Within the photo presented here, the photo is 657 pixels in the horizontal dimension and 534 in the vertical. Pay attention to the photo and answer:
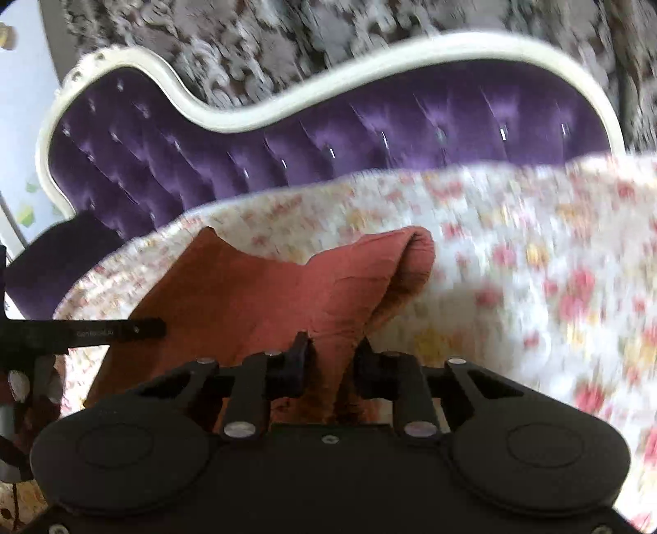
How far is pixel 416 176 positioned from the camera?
0.429 metres

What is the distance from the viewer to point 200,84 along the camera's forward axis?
547 mm

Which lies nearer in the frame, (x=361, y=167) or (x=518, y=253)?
(x=518, y=253)

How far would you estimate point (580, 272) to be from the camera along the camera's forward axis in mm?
197

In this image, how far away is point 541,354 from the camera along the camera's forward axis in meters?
0.165

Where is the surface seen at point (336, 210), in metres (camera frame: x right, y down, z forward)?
(0.006, -0.079, 0.412)

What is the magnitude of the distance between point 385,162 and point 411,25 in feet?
0.837

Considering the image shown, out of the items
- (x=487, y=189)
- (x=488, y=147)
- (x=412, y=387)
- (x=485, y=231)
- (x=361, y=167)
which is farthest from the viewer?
(x=361, y=167)

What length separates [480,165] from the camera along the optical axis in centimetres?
39.4

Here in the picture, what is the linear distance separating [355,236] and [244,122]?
38.4 cm

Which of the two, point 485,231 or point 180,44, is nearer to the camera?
point 485,231

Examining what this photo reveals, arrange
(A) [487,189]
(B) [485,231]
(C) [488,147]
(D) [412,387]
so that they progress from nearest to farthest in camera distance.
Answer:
(D) [412,387]
(B) [485,231]
(A) [487,189]
(C) [488,147]

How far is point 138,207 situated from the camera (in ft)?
2.158

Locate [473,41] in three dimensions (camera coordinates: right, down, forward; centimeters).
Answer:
(20.9, -33.7, 32.3)

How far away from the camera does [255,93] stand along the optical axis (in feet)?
1.913

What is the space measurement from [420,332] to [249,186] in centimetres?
50.0

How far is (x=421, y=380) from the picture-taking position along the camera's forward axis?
0.251 ft

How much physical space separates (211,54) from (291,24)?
0.673 ft

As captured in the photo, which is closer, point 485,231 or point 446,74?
point 485,231

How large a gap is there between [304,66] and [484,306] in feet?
1.661

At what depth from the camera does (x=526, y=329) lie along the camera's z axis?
0.606 ft

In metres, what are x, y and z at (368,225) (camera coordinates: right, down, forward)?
(0.042, -0.052, 0.360)

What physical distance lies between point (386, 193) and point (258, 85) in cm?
41.8
